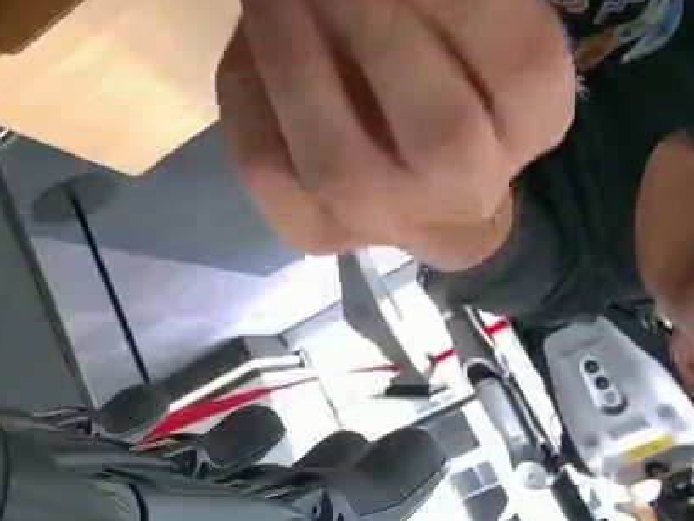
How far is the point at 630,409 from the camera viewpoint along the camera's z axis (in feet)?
5.50

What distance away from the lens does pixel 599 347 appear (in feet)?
5.59

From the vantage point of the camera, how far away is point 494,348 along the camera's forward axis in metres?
1.93

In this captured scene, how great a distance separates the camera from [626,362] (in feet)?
5.53

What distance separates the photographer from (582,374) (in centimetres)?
171.2
